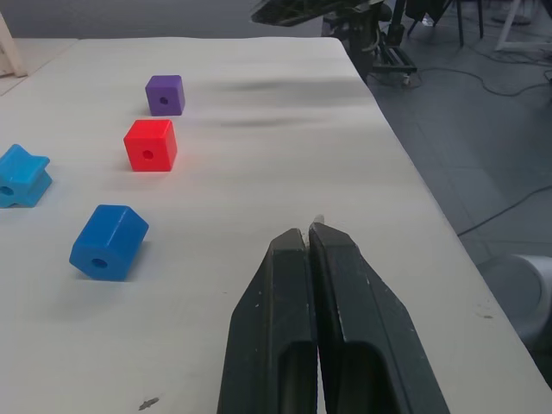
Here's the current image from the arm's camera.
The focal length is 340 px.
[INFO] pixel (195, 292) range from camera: 6.8 inches
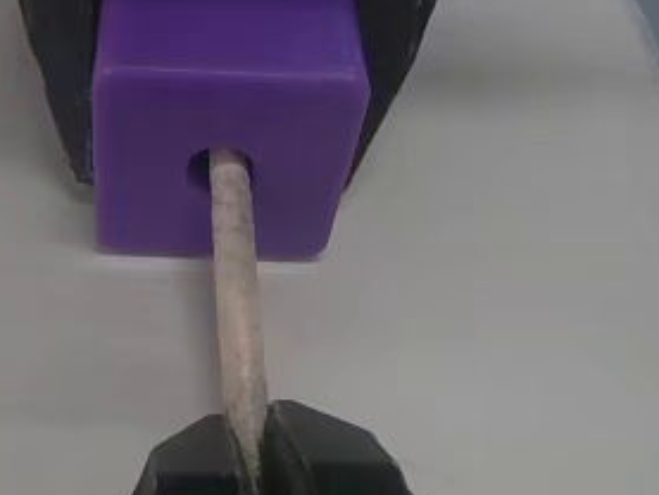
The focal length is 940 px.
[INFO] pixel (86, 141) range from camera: 4.5 inches
